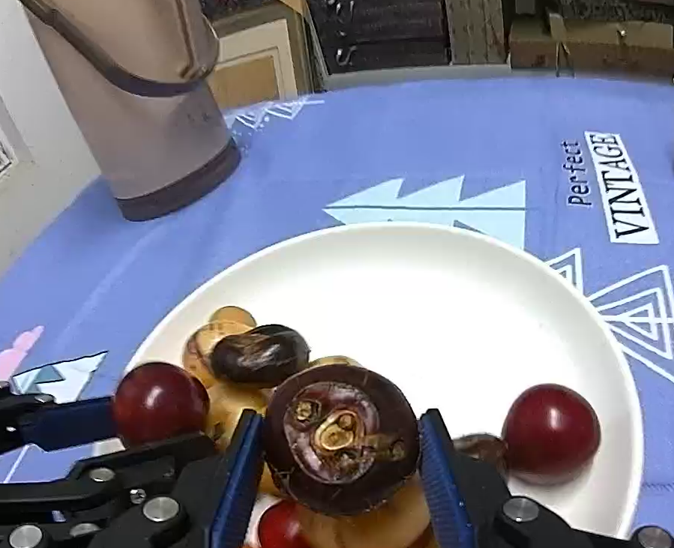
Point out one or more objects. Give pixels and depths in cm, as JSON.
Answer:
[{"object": "dark purple fruit", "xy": [340, 441], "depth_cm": 10.5}, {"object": "thermos", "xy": [129, 63], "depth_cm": 36.6}]

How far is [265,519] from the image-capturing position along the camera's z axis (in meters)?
0.158

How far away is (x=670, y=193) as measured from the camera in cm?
28.9

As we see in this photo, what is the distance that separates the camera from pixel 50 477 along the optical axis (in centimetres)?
24.0

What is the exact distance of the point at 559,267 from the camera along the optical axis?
26.7 centimetres

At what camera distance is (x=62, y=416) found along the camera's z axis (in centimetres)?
14.6

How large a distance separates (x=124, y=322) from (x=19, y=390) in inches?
4.57

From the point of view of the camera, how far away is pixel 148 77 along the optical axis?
15.06 inches

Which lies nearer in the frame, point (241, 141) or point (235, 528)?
point (235, 528)

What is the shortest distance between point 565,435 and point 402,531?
0.073 m

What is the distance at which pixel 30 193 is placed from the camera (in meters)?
1.207

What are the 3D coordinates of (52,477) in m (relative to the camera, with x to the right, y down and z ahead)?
(-0.189, 0.130, 0.239)

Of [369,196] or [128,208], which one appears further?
[128,208]

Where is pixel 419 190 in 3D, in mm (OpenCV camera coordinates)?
(67, -70, 371)

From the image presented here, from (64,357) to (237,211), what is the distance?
7.99 inches

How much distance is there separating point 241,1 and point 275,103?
0.979m

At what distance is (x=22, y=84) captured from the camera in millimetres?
1106

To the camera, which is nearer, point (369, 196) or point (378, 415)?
point (378, 415)
